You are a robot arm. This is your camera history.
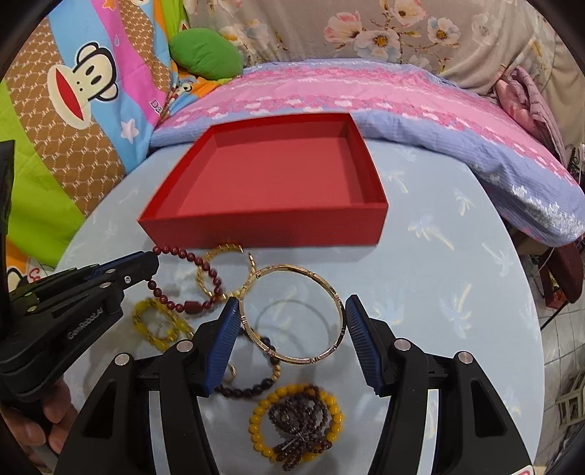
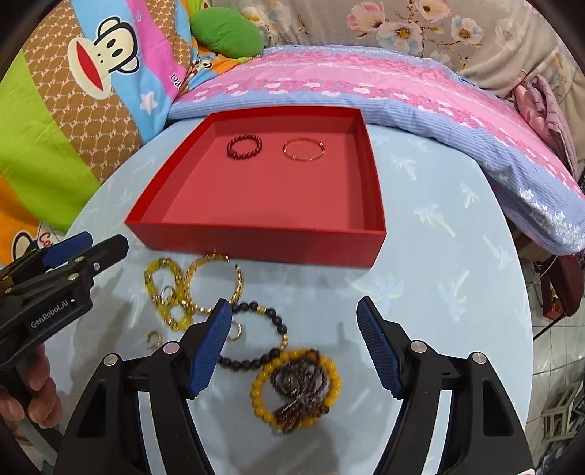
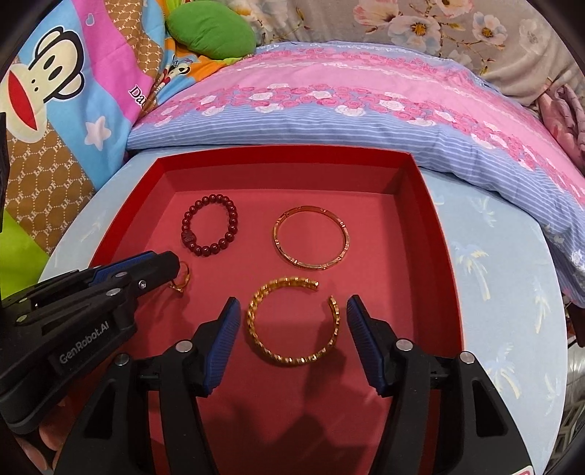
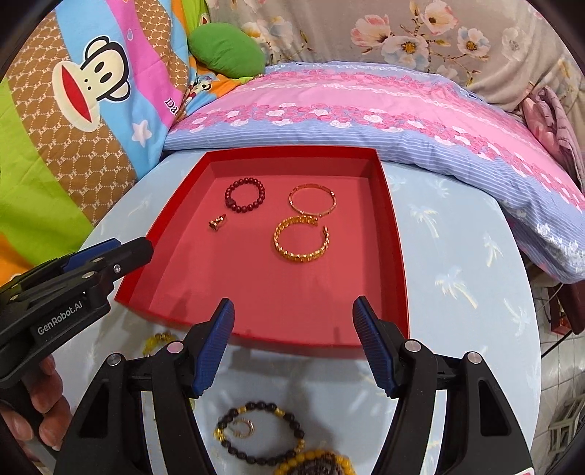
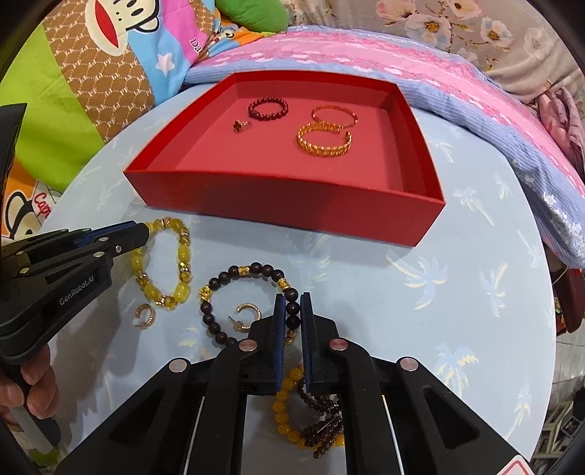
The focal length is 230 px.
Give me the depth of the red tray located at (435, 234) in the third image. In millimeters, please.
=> 116
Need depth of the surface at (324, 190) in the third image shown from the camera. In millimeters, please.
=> 201
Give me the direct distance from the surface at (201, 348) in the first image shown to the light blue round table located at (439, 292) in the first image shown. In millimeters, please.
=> 185
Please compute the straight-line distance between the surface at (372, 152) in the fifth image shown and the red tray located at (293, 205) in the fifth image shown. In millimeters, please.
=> 128
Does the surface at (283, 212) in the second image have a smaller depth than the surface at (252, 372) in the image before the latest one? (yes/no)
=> no
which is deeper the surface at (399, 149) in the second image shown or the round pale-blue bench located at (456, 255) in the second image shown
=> surface at (399, 149) in the second image shown
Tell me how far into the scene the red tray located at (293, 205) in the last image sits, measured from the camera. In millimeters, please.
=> 142
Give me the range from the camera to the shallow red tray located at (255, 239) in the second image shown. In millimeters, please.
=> 171
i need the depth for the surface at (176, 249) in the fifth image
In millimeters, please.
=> 162
